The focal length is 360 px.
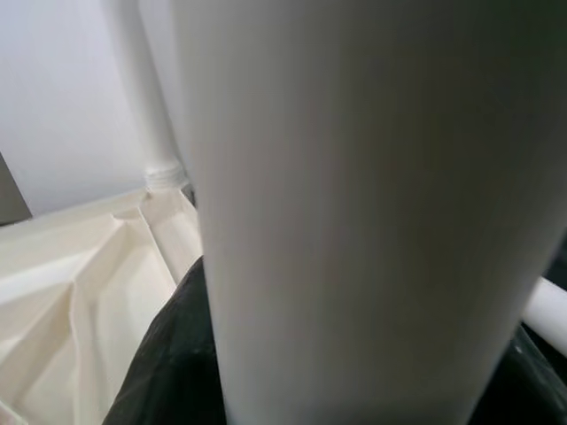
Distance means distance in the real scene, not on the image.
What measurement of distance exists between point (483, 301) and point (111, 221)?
0.465m

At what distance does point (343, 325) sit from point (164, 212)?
410mm

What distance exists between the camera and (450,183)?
0.149ft

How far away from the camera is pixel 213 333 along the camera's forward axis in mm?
63

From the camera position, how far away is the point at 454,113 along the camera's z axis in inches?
1.66

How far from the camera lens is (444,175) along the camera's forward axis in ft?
0.147

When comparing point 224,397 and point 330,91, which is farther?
point 224,397

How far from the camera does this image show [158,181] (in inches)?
16.96

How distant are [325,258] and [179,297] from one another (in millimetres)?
34

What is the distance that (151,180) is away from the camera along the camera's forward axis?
1.419 ft

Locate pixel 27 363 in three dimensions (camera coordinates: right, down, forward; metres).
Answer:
(-0.186, 0.112, 0.259)

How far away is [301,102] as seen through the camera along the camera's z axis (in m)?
0.045

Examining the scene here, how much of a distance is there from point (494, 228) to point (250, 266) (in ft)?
0.118

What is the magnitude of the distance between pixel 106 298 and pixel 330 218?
334 mm

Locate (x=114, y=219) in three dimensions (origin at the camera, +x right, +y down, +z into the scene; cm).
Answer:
(-21.2, 1.3, 44.7)

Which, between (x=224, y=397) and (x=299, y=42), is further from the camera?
(x=224, y=397)

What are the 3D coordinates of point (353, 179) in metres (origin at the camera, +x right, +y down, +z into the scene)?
(0.009, -0.004, 0.046)

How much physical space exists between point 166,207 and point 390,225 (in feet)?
1.360

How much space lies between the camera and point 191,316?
0.065 m

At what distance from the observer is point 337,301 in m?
0.053
